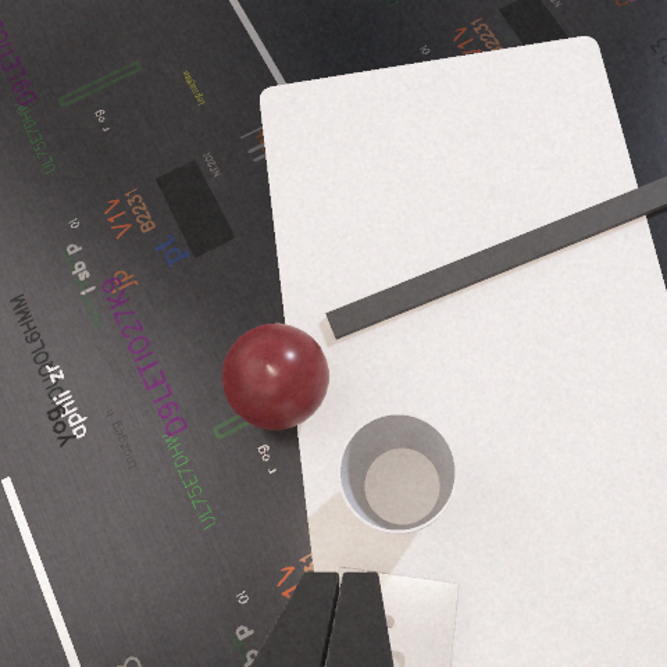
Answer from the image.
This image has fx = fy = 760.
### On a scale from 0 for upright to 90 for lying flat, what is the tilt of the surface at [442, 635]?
90 deg

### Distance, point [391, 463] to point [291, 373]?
0.077 m

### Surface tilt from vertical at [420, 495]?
90 deg

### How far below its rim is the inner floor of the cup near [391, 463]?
0.065 m

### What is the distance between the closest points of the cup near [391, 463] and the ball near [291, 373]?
0.033 m

